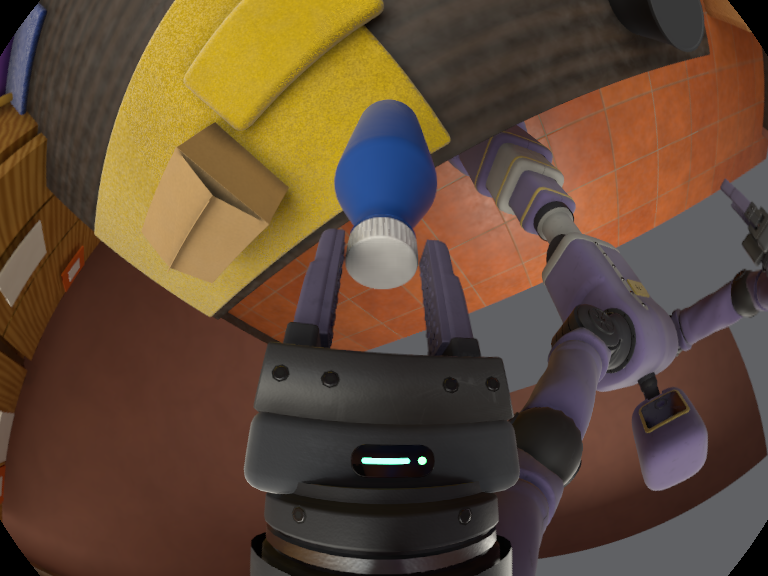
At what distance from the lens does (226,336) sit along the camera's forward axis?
2.304m

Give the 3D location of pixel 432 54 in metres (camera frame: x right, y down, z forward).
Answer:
(0.082, -0.395, 0.332)

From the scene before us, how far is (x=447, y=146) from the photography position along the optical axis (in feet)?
1.543

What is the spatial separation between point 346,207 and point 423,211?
49 mm

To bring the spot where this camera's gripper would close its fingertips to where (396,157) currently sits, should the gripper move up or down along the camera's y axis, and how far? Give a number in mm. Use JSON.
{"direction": "up", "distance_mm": 60}

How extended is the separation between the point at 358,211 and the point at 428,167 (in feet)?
0.195

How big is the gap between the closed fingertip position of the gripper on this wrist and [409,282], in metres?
1.942

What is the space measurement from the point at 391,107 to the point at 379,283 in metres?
0.204

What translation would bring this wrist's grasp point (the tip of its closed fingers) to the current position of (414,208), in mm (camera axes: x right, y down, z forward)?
(18, -27, 24)

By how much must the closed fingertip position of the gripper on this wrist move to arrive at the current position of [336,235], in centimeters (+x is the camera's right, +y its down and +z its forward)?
(-2.1, -0.4, -1.2)

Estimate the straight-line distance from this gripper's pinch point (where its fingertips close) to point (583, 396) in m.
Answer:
0.242

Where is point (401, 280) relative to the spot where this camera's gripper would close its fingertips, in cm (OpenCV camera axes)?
(0.9, 1.6, 0.9)

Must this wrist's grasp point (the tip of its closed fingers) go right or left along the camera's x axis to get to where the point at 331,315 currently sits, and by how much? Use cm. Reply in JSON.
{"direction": "left", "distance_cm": 1.8}

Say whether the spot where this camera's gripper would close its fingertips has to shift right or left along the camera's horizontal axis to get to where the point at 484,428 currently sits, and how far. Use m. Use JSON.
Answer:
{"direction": "right", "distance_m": 0.026}

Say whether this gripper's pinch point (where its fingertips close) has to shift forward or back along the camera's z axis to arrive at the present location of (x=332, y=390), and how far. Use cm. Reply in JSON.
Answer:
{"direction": "back", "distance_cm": 6.6}

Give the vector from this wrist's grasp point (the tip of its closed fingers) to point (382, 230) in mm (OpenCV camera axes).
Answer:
(-1, -6, -8)

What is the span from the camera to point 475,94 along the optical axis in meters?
0.383

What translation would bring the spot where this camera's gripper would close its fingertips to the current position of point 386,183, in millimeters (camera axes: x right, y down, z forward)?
(1, -40, 16)

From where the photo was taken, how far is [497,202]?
0.789m

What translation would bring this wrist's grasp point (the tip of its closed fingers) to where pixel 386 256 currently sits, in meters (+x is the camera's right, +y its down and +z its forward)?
(0.001, 0.005, -0.003)
